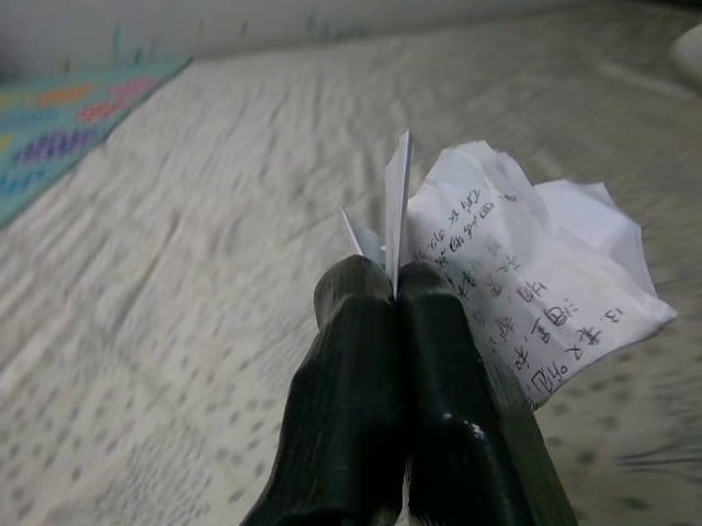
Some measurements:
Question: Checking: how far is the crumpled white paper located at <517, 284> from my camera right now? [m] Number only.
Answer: 0.101

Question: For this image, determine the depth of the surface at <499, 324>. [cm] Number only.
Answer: 10.2

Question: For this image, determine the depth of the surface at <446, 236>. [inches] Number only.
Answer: 4.6

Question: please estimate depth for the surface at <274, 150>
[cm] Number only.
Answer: 59.5

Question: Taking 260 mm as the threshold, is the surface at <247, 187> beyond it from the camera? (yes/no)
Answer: Yes.

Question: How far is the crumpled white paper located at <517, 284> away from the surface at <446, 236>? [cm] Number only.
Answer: 2.3

